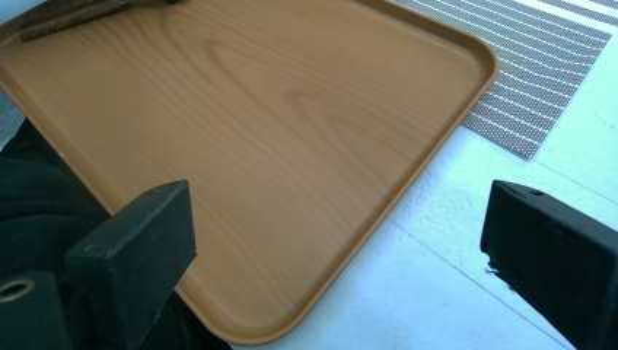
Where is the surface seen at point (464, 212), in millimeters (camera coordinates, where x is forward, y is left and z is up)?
(187, -92, -22)

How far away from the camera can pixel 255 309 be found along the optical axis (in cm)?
16.5

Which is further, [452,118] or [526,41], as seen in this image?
[526,41]

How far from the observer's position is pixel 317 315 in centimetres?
16.5

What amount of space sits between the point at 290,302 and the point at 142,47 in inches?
9.96

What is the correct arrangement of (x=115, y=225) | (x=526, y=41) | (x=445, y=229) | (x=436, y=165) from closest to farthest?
(x=115, y=225), (x=445, y=229), (x=436, y=165), (x=526, y=41)

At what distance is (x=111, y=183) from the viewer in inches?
8.30

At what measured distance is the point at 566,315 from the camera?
67mm

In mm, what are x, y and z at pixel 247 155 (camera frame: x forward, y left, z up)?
(214, 41, 13)

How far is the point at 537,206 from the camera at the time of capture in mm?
74

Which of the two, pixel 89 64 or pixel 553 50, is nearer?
pixel 553 50

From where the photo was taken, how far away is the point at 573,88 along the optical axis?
226 millimetres

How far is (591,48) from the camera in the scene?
244 mm

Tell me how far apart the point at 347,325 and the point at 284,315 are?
3.2cm

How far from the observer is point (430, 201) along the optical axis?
0.629 ft

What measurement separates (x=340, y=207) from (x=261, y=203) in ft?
0.158

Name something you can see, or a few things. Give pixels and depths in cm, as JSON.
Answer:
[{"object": "dark sleeve", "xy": [29, 197], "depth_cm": 20.4}]

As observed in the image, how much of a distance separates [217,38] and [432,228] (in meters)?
0.232
